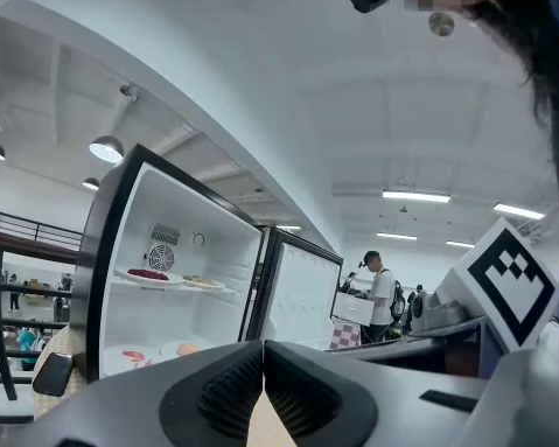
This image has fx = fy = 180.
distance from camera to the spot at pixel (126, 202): 0.21 meters
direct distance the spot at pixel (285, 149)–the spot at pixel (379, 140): 1.86 meters
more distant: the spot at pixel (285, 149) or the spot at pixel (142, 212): the spot at pixel (285, 149)
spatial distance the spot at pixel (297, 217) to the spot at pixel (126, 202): 3.09 meters
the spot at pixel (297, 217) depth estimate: 3.26 meters
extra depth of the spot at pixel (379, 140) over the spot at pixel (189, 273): 2.38 meters
